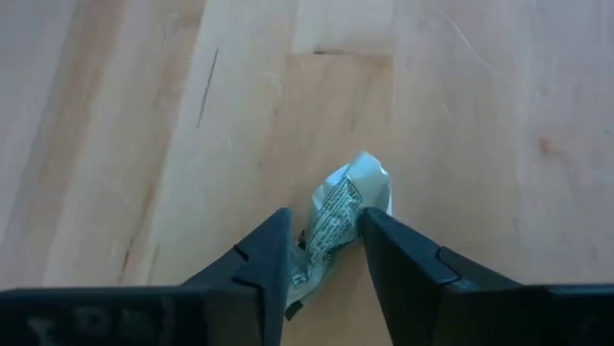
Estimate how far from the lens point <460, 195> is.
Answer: About 0.106 m.
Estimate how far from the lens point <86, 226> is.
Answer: About 0.130 m.
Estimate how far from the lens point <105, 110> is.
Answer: About 0.143 m.
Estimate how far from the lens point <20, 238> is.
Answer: About 0.134 m.
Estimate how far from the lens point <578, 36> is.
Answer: About 0.112 m.
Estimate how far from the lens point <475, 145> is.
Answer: About 0.109 m.
